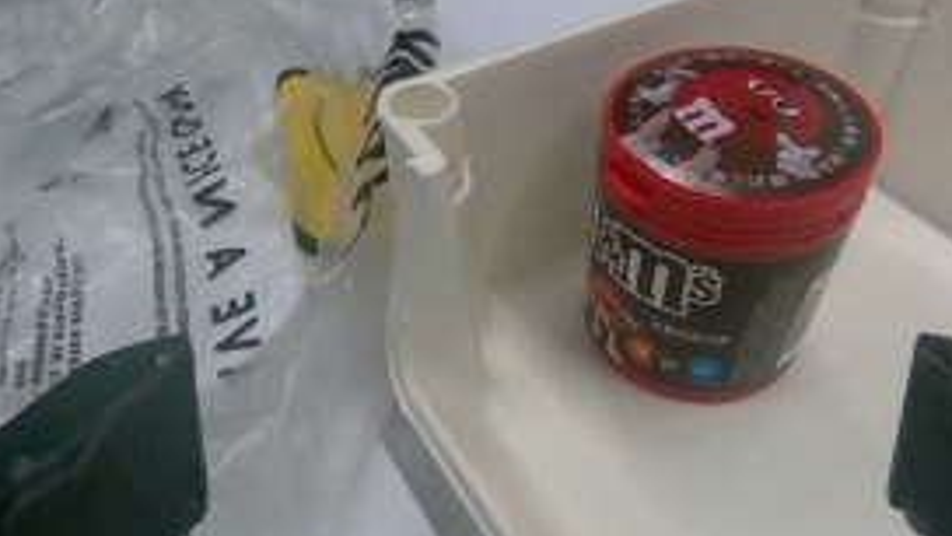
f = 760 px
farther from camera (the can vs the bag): The bag
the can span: 9.3cm
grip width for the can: 5.8cm
